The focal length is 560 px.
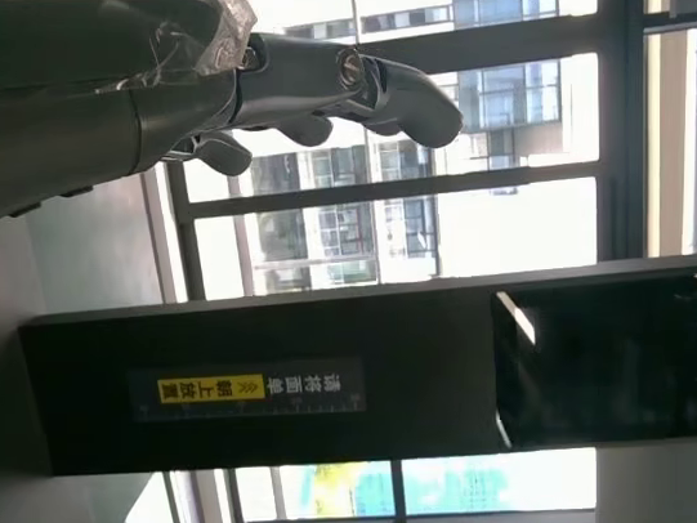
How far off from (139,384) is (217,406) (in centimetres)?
6.7

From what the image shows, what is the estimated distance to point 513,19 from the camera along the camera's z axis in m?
2.349

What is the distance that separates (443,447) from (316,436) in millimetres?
101

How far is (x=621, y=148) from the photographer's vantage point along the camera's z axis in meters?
2.347

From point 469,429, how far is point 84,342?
1.042ft

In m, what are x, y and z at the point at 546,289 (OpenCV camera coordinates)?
(0.144, 0.021, 0.415)

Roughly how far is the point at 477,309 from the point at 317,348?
0.124 meters

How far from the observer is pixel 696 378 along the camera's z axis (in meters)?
0.419

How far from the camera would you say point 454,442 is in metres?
0.438

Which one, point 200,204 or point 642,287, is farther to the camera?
point 200,204

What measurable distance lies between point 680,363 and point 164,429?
1.320 feet

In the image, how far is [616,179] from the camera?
2.360m

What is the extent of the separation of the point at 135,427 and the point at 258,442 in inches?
4.11

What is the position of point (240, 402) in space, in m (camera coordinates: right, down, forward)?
(-0.088, 0.114, 0.440)

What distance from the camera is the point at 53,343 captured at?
0.438 metres

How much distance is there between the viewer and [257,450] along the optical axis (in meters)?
0.447

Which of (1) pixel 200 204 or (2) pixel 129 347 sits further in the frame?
(1) pixel 200 204

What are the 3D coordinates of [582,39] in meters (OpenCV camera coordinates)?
(0.940, -0.895, 2.323)

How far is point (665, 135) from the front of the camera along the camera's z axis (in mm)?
2316

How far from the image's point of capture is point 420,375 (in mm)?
430
